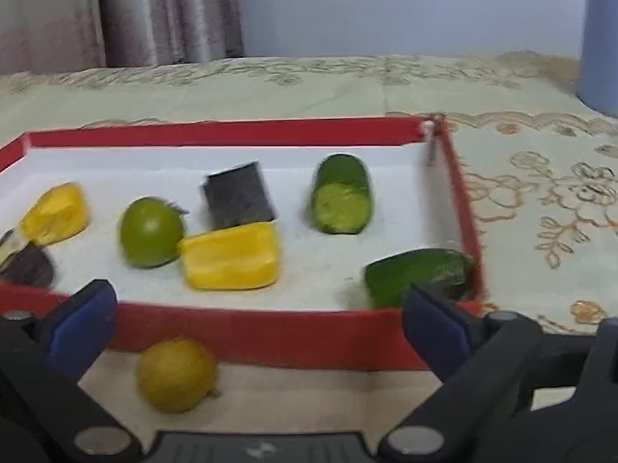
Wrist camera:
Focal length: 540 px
Q1. If both were the same real size, which would look bigger in the photo: the green round fruit @ (150, 222) or the yellow round fruit @ (177, 368)?
A1. the yellow round fruit

Q2. Pulling the yellow round fruit @ (177, 368) to centre it in the picture: is the leading edge its right or left side?
A2. right

Q3. Comparing closeness to the camera, which of these claims is a mistake: the yellow round fruit @ (177, 368) is nearer or the green round fruit @ (150, 222) is nearer?
A3. the green round fruit is nearer

